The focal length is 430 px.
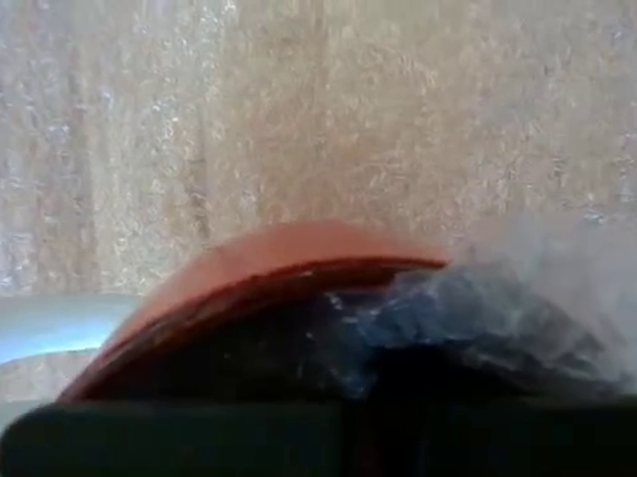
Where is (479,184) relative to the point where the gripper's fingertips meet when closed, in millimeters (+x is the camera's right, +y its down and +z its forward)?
(44, -37, 34)

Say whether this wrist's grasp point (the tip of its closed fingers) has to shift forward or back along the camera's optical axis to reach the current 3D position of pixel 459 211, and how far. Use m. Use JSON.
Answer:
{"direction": "forward", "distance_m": 0.037}

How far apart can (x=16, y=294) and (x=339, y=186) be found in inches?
5.17

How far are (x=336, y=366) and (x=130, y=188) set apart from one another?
119mm

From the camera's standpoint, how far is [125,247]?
0.516 feet

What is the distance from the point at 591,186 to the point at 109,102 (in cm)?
16.6

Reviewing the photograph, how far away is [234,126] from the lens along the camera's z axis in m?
0.15

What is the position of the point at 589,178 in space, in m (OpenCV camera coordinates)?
(0.088, -0.020, 0.140)

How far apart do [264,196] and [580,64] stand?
0.11 meters

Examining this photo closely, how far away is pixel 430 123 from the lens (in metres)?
0.14

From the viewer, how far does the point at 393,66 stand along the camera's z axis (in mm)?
140

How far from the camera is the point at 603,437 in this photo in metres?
0.04

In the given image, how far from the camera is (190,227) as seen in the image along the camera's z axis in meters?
0.15

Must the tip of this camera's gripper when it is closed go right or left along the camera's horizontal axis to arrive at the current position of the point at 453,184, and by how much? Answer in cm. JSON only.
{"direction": "right", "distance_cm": 3.5}

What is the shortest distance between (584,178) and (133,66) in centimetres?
15.6

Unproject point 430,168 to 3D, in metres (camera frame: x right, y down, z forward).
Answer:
(0.037, -0.023, 0.144)

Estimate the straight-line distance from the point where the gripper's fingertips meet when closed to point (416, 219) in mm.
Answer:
51

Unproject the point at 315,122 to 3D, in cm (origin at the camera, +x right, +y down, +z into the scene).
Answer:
(-0.1, -3.9, 14.5)

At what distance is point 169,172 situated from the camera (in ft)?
0.50

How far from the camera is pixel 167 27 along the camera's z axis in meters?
0.14

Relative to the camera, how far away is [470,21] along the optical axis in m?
0.14

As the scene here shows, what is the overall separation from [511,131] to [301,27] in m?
0.08
